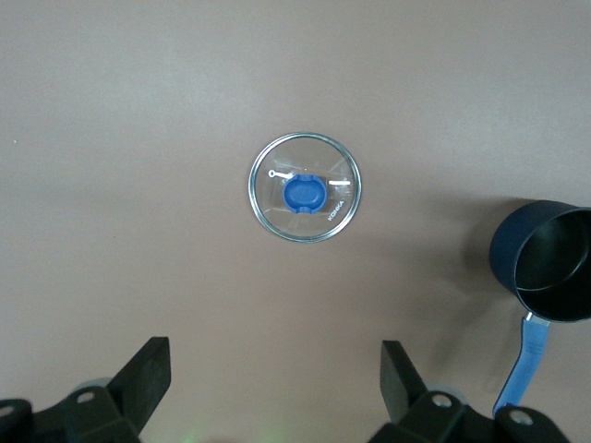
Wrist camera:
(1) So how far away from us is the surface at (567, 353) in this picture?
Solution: 0.614 meters.
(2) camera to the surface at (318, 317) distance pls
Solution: I'd estimate 0.613 meters.
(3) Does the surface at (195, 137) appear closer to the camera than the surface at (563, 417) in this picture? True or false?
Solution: true
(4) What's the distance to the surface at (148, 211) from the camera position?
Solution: 0.577 meters or so.
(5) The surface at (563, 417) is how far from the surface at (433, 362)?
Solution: approx 0.267 meters
